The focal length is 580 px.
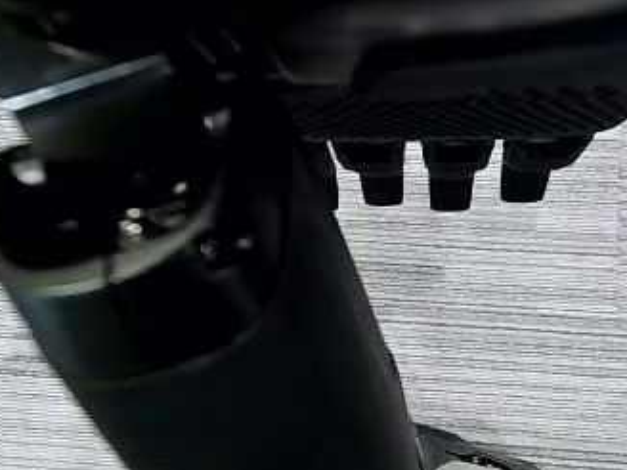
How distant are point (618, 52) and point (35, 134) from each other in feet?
0.17

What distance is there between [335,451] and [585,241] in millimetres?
590

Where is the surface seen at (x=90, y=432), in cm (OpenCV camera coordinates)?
(-23.8, 21.5, 65.0)

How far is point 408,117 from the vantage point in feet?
0.22

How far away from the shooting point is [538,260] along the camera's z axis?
589mm

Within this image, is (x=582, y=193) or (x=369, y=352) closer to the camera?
(x=369, y=352)

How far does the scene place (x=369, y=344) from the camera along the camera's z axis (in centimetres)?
7.1

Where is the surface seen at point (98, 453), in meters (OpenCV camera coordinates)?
(-0.229, 0.236, 0.642)

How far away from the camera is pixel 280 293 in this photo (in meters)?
0.06

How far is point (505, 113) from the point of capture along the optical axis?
2.64 inches

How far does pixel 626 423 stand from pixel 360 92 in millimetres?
597

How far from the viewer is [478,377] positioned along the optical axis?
22.56 inches

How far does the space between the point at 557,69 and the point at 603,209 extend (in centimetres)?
60.6

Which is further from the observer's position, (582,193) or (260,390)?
(582,193)

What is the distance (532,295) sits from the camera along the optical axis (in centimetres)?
58.2

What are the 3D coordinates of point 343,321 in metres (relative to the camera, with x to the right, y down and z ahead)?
(0.003, 0.010, 0.064)

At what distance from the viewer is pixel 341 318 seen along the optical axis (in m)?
0.06

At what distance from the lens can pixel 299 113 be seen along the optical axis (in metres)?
0.07

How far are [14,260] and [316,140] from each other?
3.7 cm

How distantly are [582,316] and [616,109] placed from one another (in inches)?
22.15
